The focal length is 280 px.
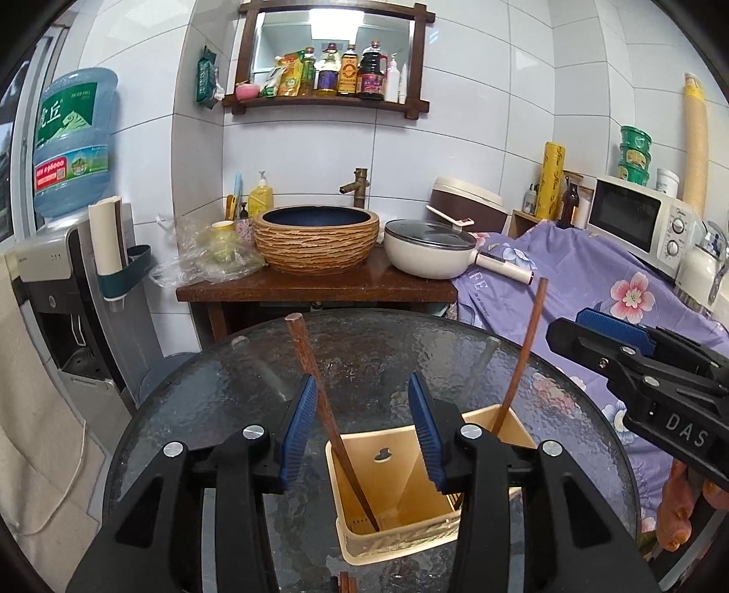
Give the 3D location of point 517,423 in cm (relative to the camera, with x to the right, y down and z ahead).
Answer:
(11.7, 8.9, 17.7)

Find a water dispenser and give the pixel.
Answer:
(73, 283)

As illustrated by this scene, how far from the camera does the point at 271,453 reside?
7.0 centimetres

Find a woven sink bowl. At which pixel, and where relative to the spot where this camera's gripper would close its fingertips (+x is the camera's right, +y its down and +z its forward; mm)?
(317,242), offset (-117, -196, 551)

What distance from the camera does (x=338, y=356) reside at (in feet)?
1.60

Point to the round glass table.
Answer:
(374,347)

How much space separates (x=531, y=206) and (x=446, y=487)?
1361 millimetres

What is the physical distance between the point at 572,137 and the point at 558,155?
0.19 metres

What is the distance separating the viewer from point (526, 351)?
0.593ft

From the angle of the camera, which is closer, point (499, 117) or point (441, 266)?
point (441, 266)

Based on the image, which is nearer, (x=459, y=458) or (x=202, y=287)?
(x=459, y=458)

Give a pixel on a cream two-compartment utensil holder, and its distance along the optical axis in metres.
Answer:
[397,465], 0.196 metres

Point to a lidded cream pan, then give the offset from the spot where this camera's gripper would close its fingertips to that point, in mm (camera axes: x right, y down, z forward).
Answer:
(428, 249), offset (171, -186, 585)

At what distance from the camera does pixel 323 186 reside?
39.90 inches

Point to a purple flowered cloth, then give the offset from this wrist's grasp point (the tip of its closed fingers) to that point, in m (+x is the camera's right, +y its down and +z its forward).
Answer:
(592, 292), offset (0.739, -0.080, 0.548)

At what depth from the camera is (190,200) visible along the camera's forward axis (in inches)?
27.27

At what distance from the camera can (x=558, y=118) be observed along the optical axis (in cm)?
88.3

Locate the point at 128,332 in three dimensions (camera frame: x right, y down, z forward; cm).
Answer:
(-68.8, 7.4, 60.0)

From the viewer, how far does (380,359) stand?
0.49m

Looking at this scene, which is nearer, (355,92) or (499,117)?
(355,92)

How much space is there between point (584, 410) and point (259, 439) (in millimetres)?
544

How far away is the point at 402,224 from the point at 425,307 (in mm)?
267

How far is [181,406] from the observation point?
336mm
